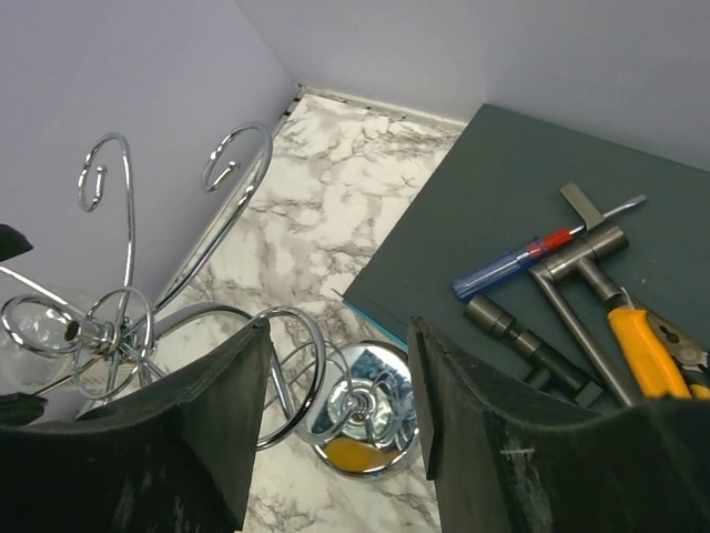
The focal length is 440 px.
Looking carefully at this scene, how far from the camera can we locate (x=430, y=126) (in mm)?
591

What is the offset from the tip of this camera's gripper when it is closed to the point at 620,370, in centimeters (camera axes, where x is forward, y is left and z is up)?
(20.3, -22.0, -6.3)

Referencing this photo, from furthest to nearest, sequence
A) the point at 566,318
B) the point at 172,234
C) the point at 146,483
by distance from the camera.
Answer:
1. the point at 172,234
2. the point at 566,318
3. the point at 146,483

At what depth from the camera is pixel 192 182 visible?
692 mm

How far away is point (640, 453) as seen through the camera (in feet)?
0.107

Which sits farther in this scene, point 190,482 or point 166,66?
point 166,66

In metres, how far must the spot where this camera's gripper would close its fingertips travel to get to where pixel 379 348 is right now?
0.345

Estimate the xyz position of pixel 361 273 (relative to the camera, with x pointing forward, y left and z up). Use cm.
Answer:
(49.6, -0.3, -0.5)

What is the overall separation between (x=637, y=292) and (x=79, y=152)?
2.142 ft

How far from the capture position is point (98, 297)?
648 millimetres

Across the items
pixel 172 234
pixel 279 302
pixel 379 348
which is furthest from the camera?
pixel 172 234

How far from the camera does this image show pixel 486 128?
500mm

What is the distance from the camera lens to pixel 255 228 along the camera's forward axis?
2.139 ft

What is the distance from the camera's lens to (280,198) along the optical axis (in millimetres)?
655

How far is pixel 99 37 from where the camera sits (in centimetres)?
52.3

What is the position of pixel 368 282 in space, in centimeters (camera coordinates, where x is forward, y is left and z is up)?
(48.8, -1.2, -1.4)

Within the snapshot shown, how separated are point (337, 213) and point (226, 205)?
0.741ft

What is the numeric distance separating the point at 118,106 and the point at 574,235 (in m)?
0.574

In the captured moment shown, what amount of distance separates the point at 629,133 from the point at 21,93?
2.160ft

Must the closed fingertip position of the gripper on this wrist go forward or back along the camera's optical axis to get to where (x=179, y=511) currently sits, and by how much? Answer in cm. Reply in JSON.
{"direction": "back", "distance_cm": 7.6}

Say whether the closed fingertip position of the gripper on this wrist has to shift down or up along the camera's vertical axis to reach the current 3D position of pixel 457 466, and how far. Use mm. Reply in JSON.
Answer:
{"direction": "down", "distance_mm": 17}

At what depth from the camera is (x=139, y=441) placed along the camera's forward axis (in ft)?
0.195

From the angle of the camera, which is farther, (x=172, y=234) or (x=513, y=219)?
(x=172, y=234)

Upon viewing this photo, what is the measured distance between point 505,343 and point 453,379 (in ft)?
1.110

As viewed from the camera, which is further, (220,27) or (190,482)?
(220,27)

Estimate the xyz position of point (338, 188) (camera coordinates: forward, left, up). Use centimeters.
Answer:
(61.5, 2.8, 11.5)

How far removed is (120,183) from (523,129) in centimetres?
53.6
